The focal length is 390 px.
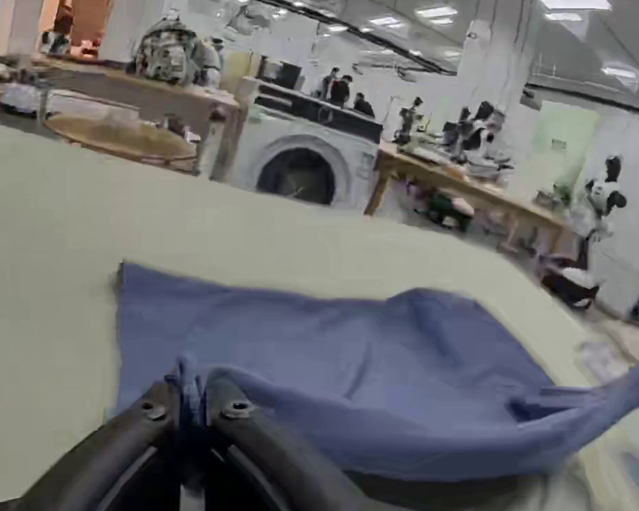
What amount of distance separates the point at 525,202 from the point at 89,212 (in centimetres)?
242.5

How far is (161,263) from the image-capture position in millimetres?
518

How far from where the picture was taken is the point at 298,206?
1080 mm

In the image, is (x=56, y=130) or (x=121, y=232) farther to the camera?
(x=56, y=130)

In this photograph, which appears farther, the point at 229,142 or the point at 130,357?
the point at 229,142

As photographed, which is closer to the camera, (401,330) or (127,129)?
(401,330)

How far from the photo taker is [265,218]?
876 millimetres

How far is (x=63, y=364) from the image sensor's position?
0.945 ft

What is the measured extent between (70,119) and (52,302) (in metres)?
1.665

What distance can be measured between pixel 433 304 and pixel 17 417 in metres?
0.594

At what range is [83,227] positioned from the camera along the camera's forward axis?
502mm

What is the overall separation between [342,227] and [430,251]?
0.975ft

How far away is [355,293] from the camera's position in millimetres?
706

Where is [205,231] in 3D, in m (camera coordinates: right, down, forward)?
(-0.203, -0.042, 0.688)

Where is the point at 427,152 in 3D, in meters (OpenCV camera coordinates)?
(0.672, -0.586, 2.305)

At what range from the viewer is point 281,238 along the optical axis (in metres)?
0.804

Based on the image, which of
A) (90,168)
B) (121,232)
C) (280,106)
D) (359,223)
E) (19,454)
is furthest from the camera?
(280,106)

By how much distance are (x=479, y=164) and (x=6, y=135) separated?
4.679m

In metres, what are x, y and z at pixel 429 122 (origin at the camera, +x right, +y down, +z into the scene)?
(2.122, -2.321, 6.961)

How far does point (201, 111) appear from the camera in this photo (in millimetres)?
1483

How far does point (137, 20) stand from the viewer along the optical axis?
480.2 cm

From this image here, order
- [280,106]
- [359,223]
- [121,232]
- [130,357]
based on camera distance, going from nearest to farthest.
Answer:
1. [130,357]
2. [121,232]
3. [359,223]
4. [280,106]

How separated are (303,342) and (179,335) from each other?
155mm
